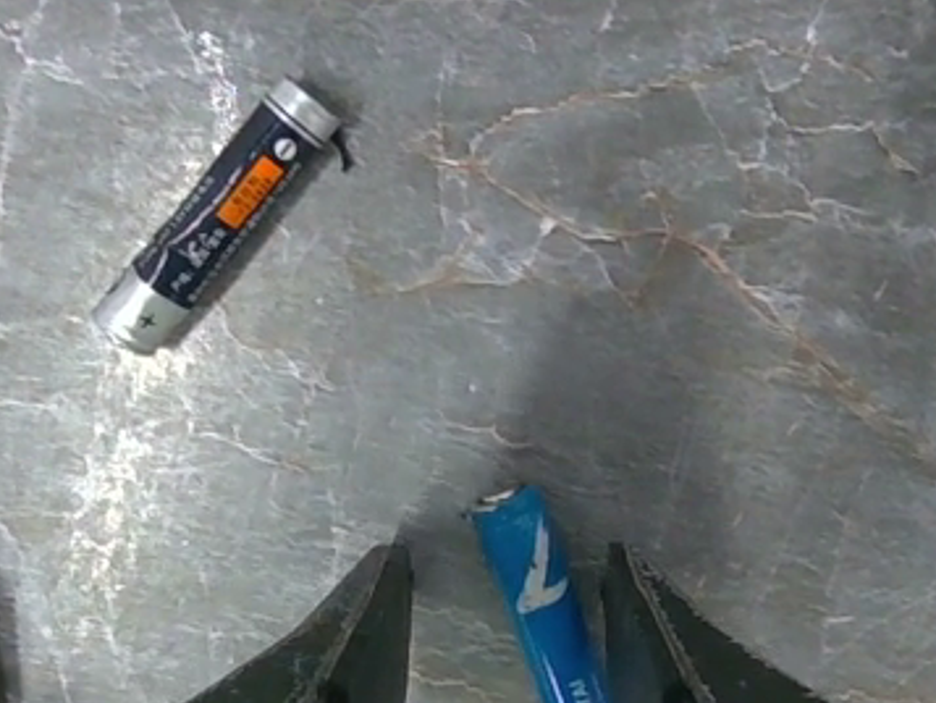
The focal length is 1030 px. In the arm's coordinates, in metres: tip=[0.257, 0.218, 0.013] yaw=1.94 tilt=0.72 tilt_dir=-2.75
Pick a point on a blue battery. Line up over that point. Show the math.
Blue battery: pixel (515, 528)
Spot straight below the gripper: (504, 570)
Error right in the image ~ 0.002 m
Error up in the image ~ 0.007 m
Image right, in the arm's axes = (cos(yaw), sin(yaw)) = (cos(1.94), sin(1.94)) = (-0.361, 0.933)
Image up, in the arm's axes = (-sin(yaw), cos(yaw)) = (-0.933, -0.361)
Move = error right * image right + error up * image up = 0.002 * (-0.361, 0.933) + 0.007 * (-0.933, -0.361) = (-0.007, -0.001) m
Goal = tip + move = (0.257, 0.218) + (-0.007, -0.001) = (0.250, 0.217) m
Length of the move = sqrt((-0.007)**2 + (-0.001)**2) = 0.007 m
Lined up before the move (within 0.02 m)? 0.007 < 0.02, so yes
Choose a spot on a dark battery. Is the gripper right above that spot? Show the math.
Dark battery: pixel (289, 129)
Spot straight below the gripper: (504, 570)
Error right in the image ~ -0.027 m
Error up in the image ~ 0.061 m
Image right, in the arm's axes = (cos(yaw), sin(yaw)) = (cos(1.94), sin(1.94)) = (-0.361, 0.933)
Image up, in the arm's axes = (-sin(yaw), cos(yaw)) = (-0.933, -0.361)
Move = error right * image right + error up * image up = -0.027 * (-0.361, 0.933) + 0.061 * (-0.933, -0.361) = (-0.047, -0.047) m
Goal = tip + move = (0.257, 0.218) + (-0.047, -0.047) = (0.210, 0.171) m
Length of the move = sqrt((-0.047)**2 + (-0.047)**2) = 0.066 m
Lined up (within 0.02 m)? 0.066 >= 0.02, so no
